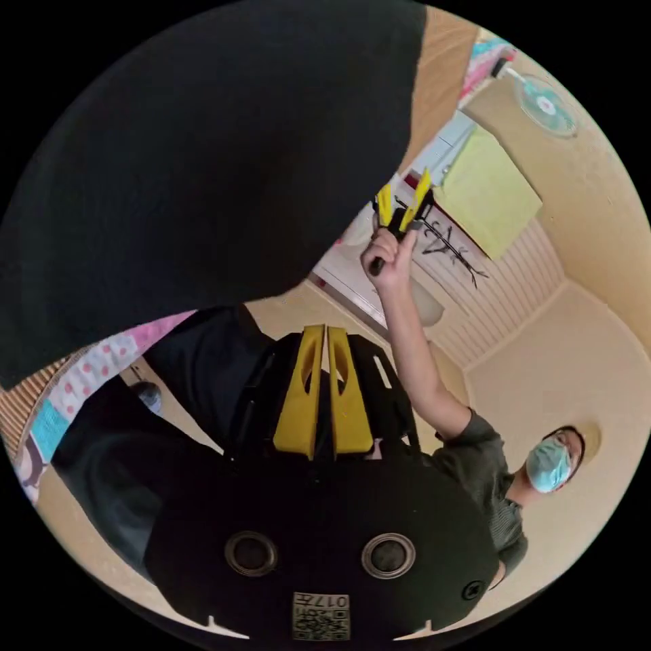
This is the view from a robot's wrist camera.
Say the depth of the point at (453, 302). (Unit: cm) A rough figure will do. Around 200 centimeters.
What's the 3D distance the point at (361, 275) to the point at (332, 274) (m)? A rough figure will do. Around 0.42 meters.
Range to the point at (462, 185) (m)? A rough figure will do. Around 1.12 meters.
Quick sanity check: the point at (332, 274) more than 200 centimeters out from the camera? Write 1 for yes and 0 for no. 1
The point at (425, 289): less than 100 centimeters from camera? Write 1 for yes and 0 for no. 0
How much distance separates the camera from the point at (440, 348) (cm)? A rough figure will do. Around 244 centimeters.
